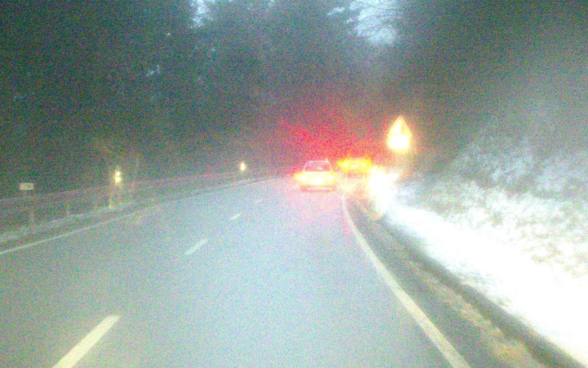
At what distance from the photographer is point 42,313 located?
42.3ft

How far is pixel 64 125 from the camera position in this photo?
44.6 meters

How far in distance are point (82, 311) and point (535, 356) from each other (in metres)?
4.42

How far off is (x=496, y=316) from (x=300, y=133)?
3317cm

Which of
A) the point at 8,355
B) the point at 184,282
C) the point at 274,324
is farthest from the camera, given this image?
the point at 184,282

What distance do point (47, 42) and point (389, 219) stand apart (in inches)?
519

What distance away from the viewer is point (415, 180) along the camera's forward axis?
149 feet

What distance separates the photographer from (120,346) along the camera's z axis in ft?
34.7

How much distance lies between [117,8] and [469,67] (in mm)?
12760

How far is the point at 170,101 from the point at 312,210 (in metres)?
19.4

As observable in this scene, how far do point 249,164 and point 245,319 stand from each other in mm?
67386

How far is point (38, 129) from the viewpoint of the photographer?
44045 mm

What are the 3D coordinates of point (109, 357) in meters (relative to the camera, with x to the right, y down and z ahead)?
(-1.36, 1.28, 9.93)

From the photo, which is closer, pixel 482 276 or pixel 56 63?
pixel 482 276

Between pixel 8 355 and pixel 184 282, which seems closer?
pixel 8 355

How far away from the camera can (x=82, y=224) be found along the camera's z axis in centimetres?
2890

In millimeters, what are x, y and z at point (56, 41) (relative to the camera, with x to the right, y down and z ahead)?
(-7997, -4738, 45110)

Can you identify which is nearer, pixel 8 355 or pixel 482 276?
pixel 8 355

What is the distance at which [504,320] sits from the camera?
1248 centimetres

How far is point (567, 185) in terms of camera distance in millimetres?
20156

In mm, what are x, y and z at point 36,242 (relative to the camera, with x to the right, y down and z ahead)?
(-4406, 991, 22939)

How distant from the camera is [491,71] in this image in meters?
45.1

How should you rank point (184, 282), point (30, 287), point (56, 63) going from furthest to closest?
1. point (56, 63)
2. point (184, 282)
3. point (30, 287)
